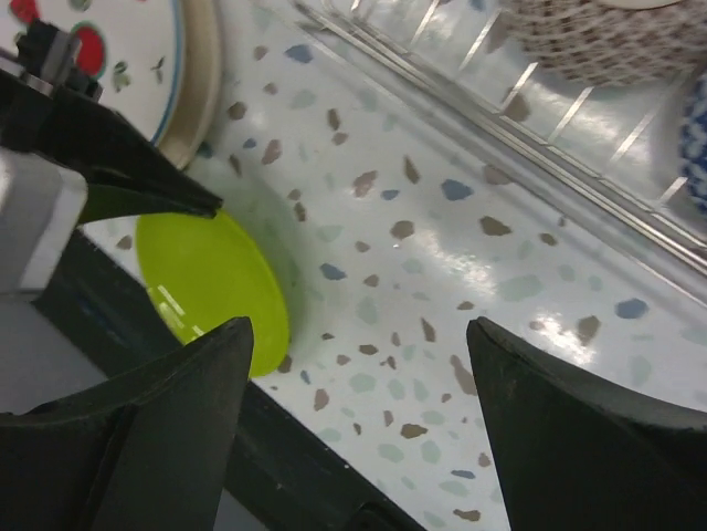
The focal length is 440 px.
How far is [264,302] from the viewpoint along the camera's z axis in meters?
0.325

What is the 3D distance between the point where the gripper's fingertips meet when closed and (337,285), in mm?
162

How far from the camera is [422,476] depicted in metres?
0.322

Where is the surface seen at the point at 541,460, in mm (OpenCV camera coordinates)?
(37, 39, 88)

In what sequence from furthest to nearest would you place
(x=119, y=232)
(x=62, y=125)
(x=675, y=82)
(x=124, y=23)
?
(x=119, y=232)
(x=124, y=23)
(x=675, y=82)
(x=62, y=125)

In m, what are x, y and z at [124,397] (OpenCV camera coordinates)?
(-0.044, 0.023, 0.079)

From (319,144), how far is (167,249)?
150 millimetres

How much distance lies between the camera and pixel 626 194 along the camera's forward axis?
233 mm

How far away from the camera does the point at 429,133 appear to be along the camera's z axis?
0.263 m

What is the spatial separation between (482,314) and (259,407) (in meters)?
0.202

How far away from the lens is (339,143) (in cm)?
28.6

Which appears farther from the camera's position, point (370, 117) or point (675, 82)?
point (370, 117)

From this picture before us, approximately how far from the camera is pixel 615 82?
0.197 metres

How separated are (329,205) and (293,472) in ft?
0.738

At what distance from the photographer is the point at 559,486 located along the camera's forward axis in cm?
8.1

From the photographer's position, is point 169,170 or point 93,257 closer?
point 169,170

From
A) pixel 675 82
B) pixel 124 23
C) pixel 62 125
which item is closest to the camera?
pixel 62 125

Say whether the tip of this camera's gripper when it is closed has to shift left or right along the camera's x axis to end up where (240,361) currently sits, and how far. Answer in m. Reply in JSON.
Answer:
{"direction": "left", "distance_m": 0.036}

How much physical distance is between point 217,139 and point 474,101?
0.606 feet

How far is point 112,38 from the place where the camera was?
0.312 meters

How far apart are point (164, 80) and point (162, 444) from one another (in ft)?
0.966

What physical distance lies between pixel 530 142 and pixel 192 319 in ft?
0.927

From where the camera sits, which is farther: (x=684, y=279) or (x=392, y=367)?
(x=392, y=367)

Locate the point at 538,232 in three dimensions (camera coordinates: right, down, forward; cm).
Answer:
(10.3, -2.3, 25.4)

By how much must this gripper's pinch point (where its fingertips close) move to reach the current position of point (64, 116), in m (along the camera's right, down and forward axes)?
(-0.107, -0.074, 0.007)

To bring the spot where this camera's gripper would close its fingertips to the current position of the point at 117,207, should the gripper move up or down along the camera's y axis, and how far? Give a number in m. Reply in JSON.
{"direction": "up", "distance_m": 0.048}

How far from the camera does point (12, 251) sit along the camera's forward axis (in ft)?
0.372
